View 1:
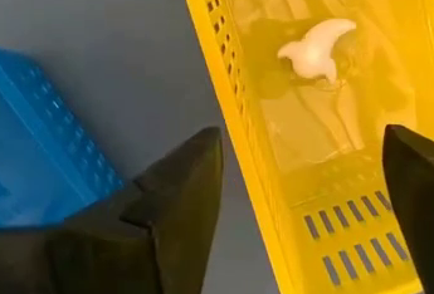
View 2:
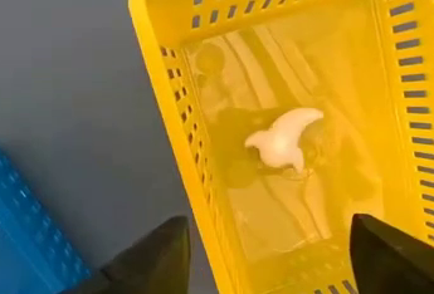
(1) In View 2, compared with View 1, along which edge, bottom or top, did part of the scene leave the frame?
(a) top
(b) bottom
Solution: (b) bottom
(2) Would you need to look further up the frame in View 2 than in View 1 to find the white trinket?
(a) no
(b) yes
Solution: (a) no
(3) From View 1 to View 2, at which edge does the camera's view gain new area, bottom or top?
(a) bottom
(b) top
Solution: (b) top
